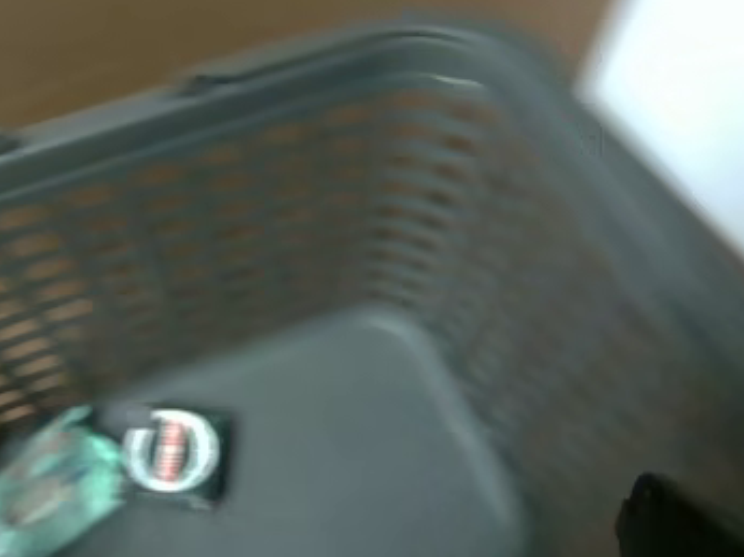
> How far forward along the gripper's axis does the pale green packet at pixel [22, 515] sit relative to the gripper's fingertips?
0.259 m.
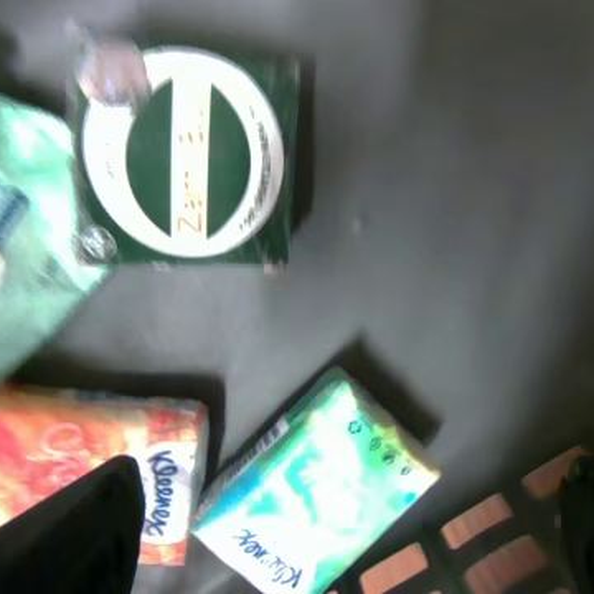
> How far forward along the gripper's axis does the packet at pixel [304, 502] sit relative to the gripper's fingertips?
0.064 m.
